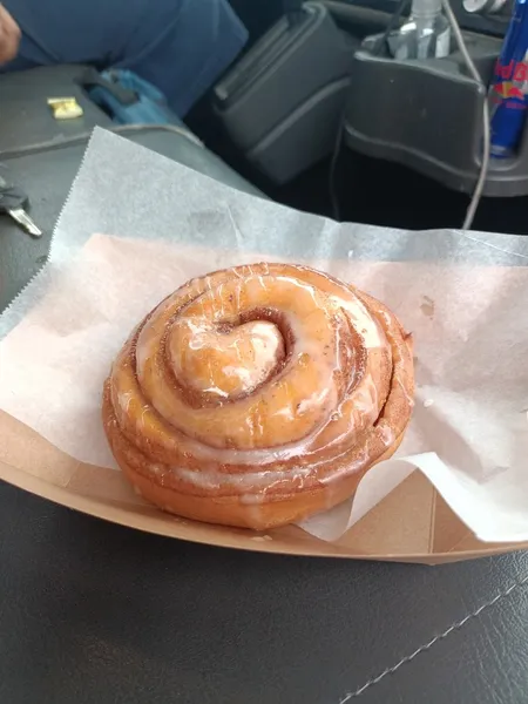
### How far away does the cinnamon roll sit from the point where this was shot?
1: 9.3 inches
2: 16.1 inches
2

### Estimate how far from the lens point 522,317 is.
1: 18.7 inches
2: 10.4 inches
1

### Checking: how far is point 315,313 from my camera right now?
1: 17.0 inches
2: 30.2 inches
1

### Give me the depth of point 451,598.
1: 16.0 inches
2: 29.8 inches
1

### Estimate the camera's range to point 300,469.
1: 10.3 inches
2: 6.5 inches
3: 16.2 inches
3

